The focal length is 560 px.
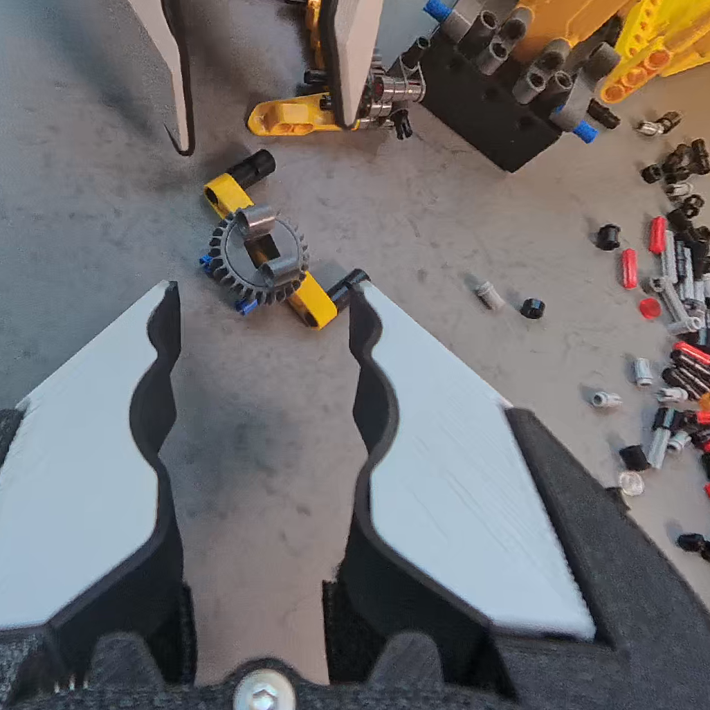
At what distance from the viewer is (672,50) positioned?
7.33 inches

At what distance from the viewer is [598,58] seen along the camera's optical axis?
0.20 metres

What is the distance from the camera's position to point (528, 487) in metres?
0.08

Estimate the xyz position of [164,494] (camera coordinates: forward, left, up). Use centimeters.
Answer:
(7.4, 2.7, -1.9)

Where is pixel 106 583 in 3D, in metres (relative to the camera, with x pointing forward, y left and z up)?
(0.062, 0.030, -0.027)

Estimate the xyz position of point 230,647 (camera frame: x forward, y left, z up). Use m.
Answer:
(0.142, 0.034, -0.075)

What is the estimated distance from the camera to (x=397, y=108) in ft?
0.62

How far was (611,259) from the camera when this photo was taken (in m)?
0.24

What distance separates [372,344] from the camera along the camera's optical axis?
0.364ft

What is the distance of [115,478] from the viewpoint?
75 mm

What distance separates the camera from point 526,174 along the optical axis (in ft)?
0.76

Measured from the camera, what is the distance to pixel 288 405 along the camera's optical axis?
0.16m
